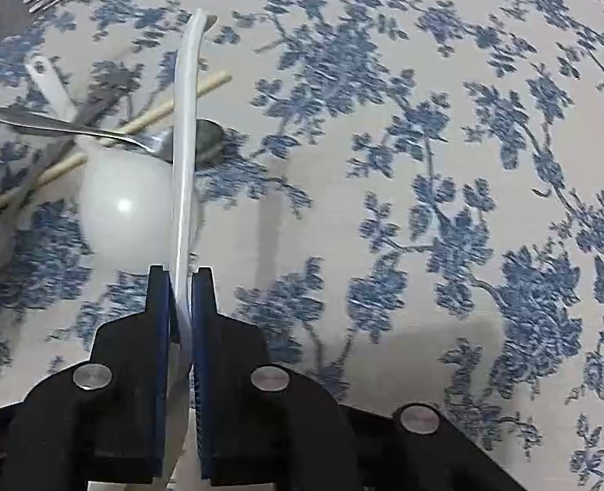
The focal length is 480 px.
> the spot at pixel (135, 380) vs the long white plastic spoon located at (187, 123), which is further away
Probably the long white plastic spoon located at (187, 123).
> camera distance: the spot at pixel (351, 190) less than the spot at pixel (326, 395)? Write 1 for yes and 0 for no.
0
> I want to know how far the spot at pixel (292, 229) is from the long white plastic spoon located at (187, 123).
Close to 9.7 centimeters.
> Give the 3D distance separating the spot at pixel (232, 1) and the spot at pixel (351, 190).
That's roughly 17.0 centimeters.
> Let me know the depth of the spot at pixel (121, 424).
7.3 centimeters from the camera.
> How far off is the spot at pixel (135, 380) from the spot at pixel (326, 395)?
Estimated: 3.5 centimeters.
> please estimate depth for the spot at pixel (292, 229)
21.8 centimeters from the camera.
